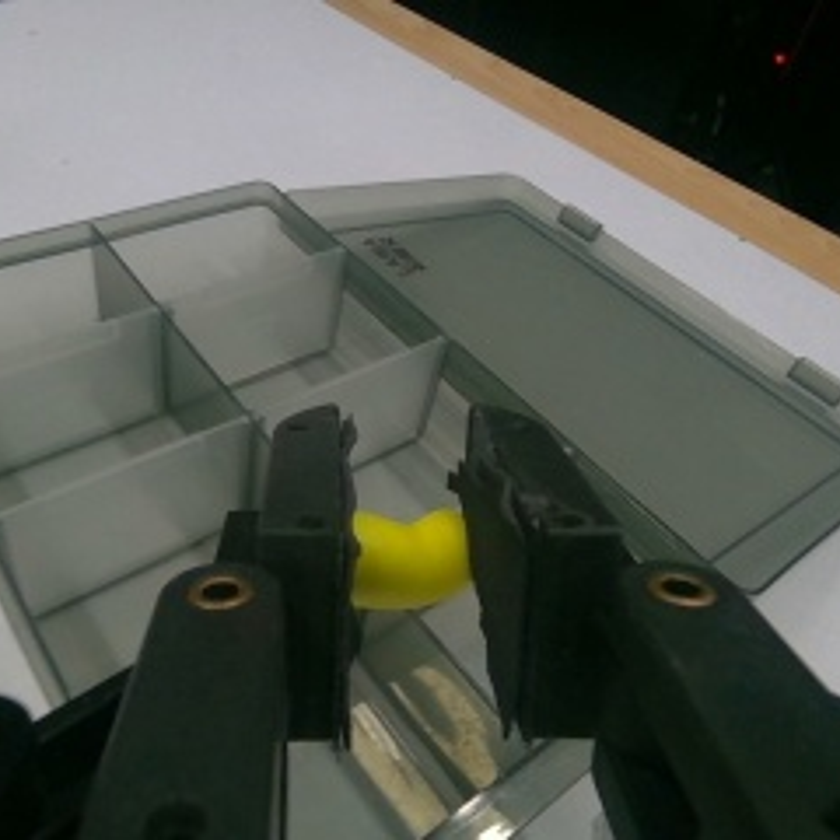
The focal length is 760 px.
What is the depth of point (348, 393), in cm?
20.2
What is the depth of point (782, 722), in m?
0.05
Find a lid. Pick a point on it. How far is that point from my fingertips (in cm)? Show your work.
Where the fingertips would meet: at (398, 464), depth ≈ 11.2 cm
Lid: at (740, 453), depth ≈ 25.2 cm
Forward = object depth - fingertip depth = 25.2 - 11.2 = 14.0 cm
Right of the fingertips ≈ 12.5 cm
Down from the fingertips ≈ 0.5 cm
Straight-line distance = √(forward² + right² + down²) = √(14.0² + 12.5² + 0.5²) = 18.8 cm
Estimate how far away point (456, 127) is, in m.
0.41
